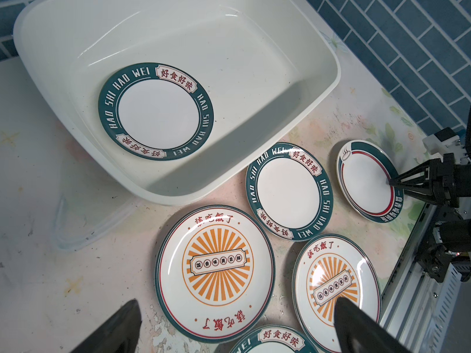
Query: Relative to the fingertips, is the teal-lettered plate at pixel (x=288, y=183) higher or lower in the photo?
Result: higher
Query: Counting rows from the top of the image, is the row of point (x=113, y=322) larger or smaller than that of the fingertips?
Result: larger
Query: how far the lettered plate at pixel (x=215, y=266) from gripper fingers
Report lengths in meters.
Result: about 0.223 m
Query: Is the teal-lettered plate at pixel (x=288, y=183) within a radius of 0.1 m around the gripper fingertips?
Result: nope
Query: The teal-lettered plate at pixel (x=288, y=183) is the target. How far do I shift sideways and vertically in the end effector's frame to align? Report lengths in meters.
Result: right: 0.098 m, down: 0.080 m
